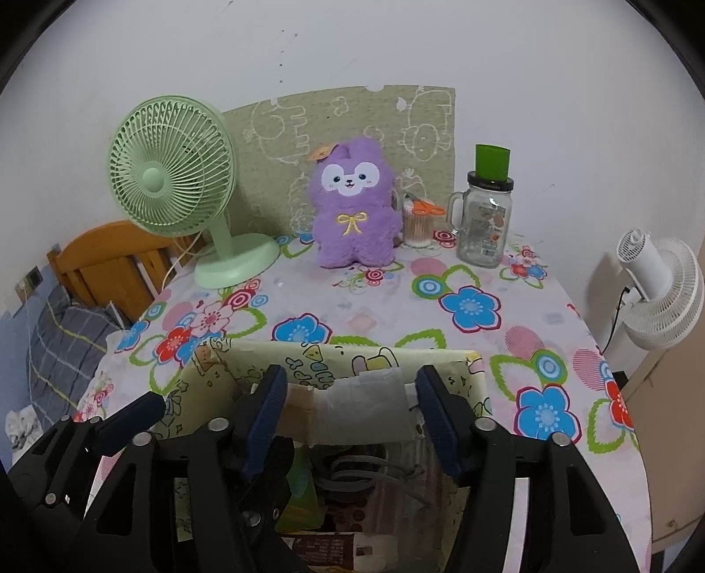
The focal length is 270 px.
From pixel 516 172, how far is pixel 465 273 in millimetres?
258

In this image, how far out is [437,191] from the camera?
1.590ft

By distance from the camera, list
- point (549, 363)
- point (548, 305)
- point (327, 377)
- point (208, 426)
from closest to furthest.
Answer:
point (208, 426), point (327, 377), point (549, 363), point (548, 305)

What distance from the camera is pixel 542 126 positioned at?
0.365 metres

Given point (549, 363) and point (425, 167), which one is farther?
point (425, 167)

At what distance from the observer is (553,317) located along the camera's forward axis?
294mm

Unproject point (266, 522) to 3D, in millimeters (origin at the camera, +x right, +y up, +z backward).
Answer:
(-29, -80, -63)

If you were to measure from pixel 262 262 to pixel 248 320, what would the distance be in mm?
137

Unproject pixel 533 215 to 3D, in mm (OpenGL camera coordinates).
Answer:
(385, 157, -476)

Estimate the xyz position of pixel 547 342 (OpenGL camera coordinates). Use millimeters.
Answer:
(238, -64, -264)

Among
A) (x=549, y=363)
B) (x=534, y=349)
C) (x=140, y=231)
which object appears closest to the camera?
(x=549, y=363)

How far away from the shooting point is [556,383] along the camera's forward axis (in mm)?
218

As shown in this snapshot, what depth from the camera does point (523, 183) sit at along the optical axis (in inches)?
17.42

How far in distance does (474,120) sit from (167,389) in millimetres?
630

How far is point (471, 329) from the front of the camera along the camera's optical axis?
299 mm

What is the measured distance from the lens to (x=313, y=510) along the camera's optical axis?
117 mm

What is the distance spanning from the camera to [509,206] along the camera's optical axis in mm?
347

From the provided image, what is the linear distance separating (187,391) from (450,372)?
178 millimetres

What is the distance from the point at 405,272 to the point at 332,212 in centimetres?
14.4

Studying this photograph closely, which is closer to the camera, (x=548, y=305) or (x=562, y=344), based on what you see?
(x=562, y=344)

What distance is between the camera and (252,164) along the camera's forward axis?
1.583 ft

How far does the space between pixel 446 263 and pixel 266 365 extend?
1.086 ft

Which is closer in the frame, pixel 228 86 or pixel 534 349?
pixel 534 349
